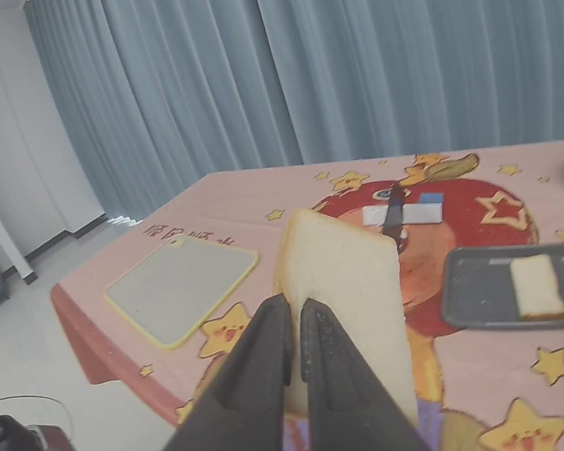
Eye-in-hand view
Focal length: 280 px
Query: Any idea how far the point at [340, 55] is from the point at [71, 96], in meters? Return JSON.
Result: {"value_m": 2.72}
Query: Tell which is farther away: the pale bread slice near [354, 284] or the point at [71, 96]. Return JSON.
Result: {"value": "point at [71, 96]"}
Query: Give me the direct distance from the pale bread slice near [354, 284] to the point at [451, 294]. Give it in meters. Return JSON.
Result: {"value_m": 0.22}
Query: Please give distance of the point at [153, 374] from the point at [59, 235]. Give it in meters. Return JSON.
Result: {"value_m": 3.85}
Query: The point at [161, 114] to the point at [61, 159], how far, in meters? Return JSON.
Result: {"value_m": 2.12}
